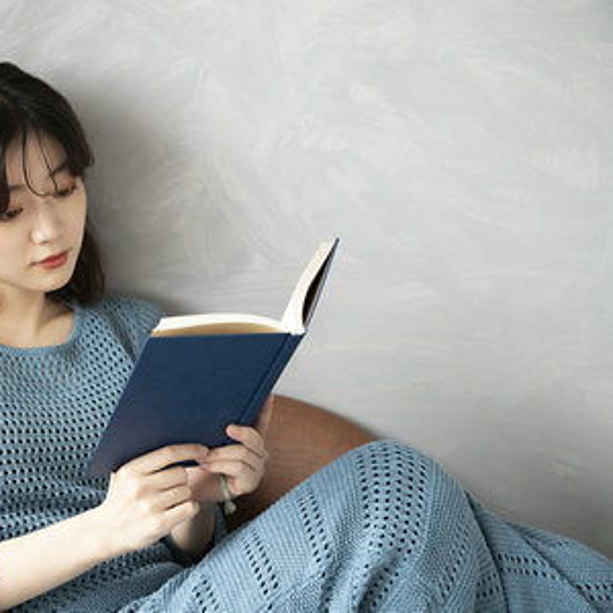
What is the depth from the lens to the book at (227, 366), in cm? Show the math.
Edge pixels: (86, 475), (338, 239)
Physical size parallel to the image plane ≈ 30.3 cm
Size in pixels = √((338 − 86)² + (475 − 239)²) = 345 px
Focal length ≈ 1170 px
Distance from the camera = focal length × physical size ÷ size in pixels = 1170 × 30.3 ÷ 345 = 102.8 cm
